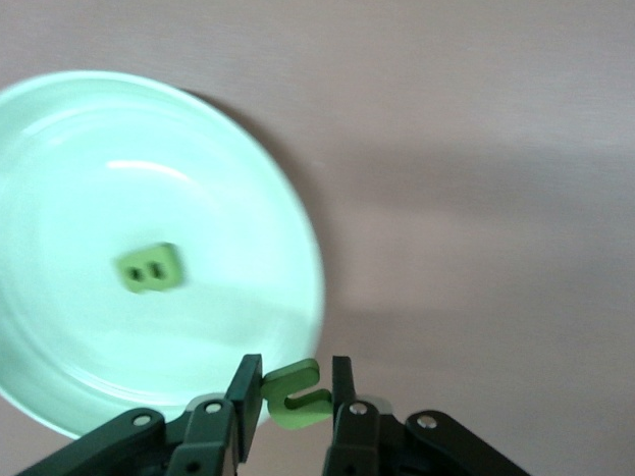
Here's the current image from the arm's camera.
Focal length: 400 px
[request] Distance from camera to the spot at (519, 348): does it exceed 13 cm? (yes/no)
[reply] yes
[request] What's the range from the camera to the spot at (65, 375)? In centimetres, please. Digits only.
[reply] 23.3
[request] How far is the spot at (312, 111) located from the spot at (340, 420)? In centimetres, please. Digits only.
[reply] 14.0
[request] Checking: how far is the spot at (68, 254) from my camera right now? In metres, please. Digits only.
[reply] 0.217
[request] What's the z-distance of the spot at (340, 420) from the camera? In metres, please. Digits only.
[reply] 0.112
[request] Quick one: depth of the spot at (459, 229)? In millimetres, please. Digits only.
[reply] 202
